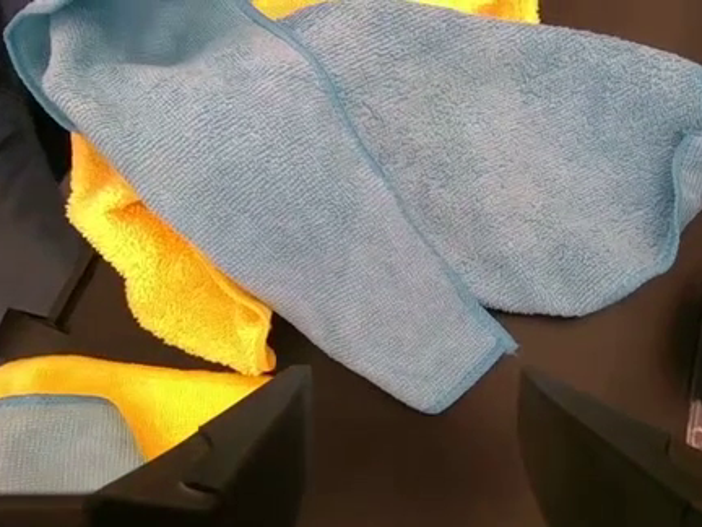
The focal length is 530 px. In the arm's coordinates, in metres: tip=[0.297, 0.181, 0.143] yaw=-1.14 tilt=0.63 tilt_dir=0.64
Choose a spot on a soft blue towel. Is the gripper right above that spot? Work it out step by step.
Soft blue towel: at (39, 444)
Going straight down, the gripper lands at: (436, 411)
Gap right in the image ≈ -0.162 m
Gap up in the image ≈ -0.016 m
Image right, in the arm's axes = (cos(yaw), sin(yaw)) = (cos(-1.14), sin(-1.14)) = (0.418, -0.909)
Image up, in the arm's axes = (-sin(yaw), cos(yaw)) = (0.909, 0.418)
Move = gap right × image right + gap up × image up = -0.162 × (0.418, -0.909) + (-0.016) × (0.909, 0.418) = (-0.082, 0.141) m
New position = tip + move = (0.297, 0.181) + (-0.082, 0.141) = (0.215, 0.322) m
Distance to move = √((-0.082)² + 0.141²) = 0.163 m
Lined up (within 0.02 m)? 0.163 ≥ 0.02, so no
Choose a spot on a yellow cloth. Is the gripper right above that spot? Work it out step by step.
Yellow cloth: at (166, 400)
Going straight down, the gripper lands at: (436, 411)
Gap right in the image ≈ -0.130 m
Gap up in the image ≈ 0.005 m
Image right, in the arm's axes = (cos(yaw), sin(yaw)) = (cos(-1.14), sin(-1.14)) = (0.418, -0.909)
Image up, in the arm's axes = (-sin(yaw), cos(yaw)) = (0.909, 0.418)
Move = gap right × image right + gap up × image up = -0.130 × (0.418, -0.909) + 0.005 × (0.909, 0.418) = (-0.050, 0.120) m
New position = tip + move = (0.297, 0.181) + (-0.050, 0.120) = (0.247, 0.301) m
Distance to move = √((-0.050)² + 0.120²) = 0.130 m
Lined up (within 0.02 m)? 0.130 ≥ 0.02, so no
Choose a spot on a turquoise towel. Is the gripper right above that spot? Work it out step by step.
Turquoise towel: at (527, 153)
Going straight down, the gripper lands at: (436, 411)
Gap right in the image ≈ 0.048 m
Gap up in the image ≈ 0.121 m
Image right, in the arm's axes = (cos(yaw), sin(yaw)) = (cos(-1.14), sin(-1.14)) = (0.418, -0.909)
Image up, in the arm's axes = (-sin(yaw), cos(yaw)) = (0.909, 0.418)
Move = gap right × image right + gap up × image up = 0.048 × (0.418, -0.909) + 0.121 × (0.909, 0.418) = (0.130, 0.007) m
New position = tip + move = (0.297, 0.181) + (0.130, 0.007) = (0.427, 0.188) m
Distance to move = √(0.130² + 0.007²) = 0.130 m
Lined up (within 0.02 m)? 0.130 ≥ 0.02, so no
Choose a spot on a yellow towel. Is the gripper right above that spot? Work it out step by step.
Yellow towel: at (192, 306)
Going straight down, the gripper lands at: (436, 411)
Gap right in the image ≈ -0.113 m
Gap up in the image ≈ 0.049 m
Image right, in the arm's axes = (cos(yaw), sin(yaw)) = (cos(-1.14), sin(-1.14)) = (0.418, -0.909)
Image up, in the arm's axes = (-sin(yaw), cos(yaw)) = (0.909, 0.418)
Move = gap right × image right + gap up × image up = -0.113 × (0.418, -0.909) + 0.049 × (0.909, 0.418) = (-0.003, 0.123) m
New position = tip + move = (0.297, 0.181) + (-0.003, 0.123) = (0.294, 0.304) m
Distance to move = √((-0.003)² + 0.123²) = 0.123 m
Lined up (within 0.02 m)? 0.123 ≥ 0.02, so no
